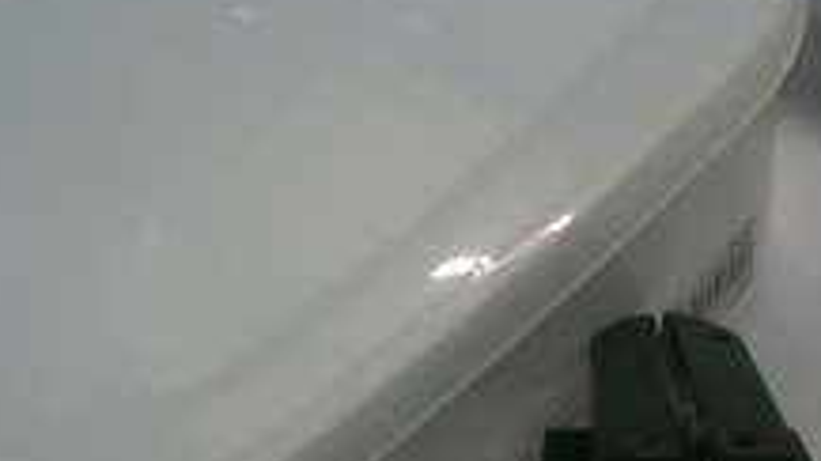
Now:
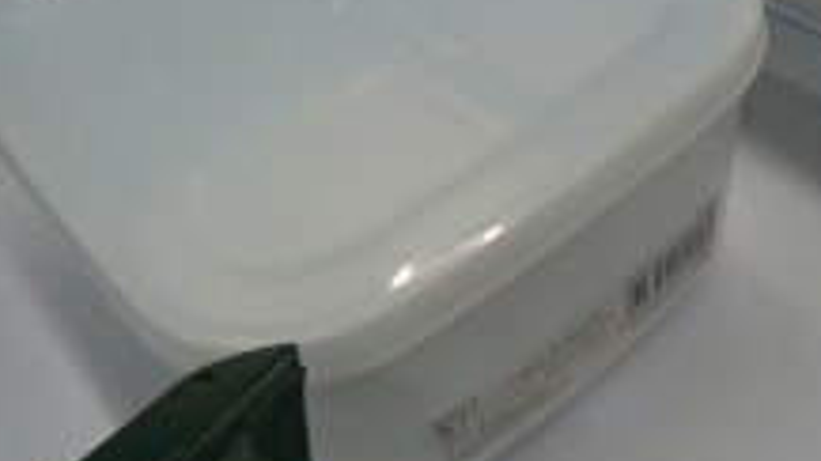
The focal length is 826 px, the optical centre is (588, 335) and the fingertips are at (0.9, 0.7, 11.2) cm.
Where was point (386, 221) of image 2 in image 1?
[341, 280]
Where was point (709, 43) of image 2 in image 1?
[737, 8]
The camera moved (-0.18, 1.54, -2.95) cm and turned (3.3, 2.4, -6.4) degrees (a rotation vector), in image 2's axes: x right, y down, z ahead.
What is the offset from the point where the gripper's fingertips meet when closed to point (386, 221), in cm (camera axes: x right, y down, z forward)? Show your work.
Match in image 1: (341, 280)
Lens distortion: small
Corrected for the turn = (341, 280) rotated by (-3.3, -2.4, 6.4) degrees = (309, 298)
Parallax in x = 309 - 386 = -77 px
Pixels from centre = 309 - 588 = -279 px
Depth = (focal length · move right - pixels from centre · move ahead) / parallax = (826 · (-0.18) - (-279) · (-2.95)) / (-77) = (-148.68 - 823.05) / (-77) = -971.73 / (-77) = 12.6 cm
Right of the camera = (x - centre x) · depth / focal length = (386 - 588) · 12.6 / 826 = -3.1 cm
Down from the camera = (y - centre y) · depth / focal length = (221 - 335) · 12.6 / 826 = -1.7 cm
Offset = (right, down, depth) - fingertips = (-3.1, -1.7, 12.6) - (0.9, 0.7, 11.2) = (-4.0, -2.4, 1.4) cm
Between the fingers? no
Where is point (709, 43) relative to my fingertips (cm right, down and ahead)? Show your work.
Match in image 1: (737, 8)
Lens distortion: small
Corrected for the turn = (737, 8) rotated by (-3.3, -2.4, 6.4) degrees = (731, 80)
Parallax in y = 80 - 43 = 37 px
Pixels from centre = 80 - 335 = -255 px
Depth = (focal length · move down - pixels from centre · move ahead) / parallax = (826 · 1.54 - (-255) · (-2.95)) / 37 = (1272.04 - 752.25) / 37 = 519.79 / 37 = 14.0 cm
Right of the camera = (x - centre x) · depth / focal length = (709 - 588) · 14.0 / 826 = 2.1 cm
Down from the camera = (y - centre y) · depth / focal length = (43 - 335) · 14.0 / 826 = -4.9 cm
Offset = (right, down, depth) - fingertips = (2.1, -4.9, 14.0) - (0.9, 0.7, 11.2) = (1.2, -5.6, 2.8) cm
Between the fingers? no
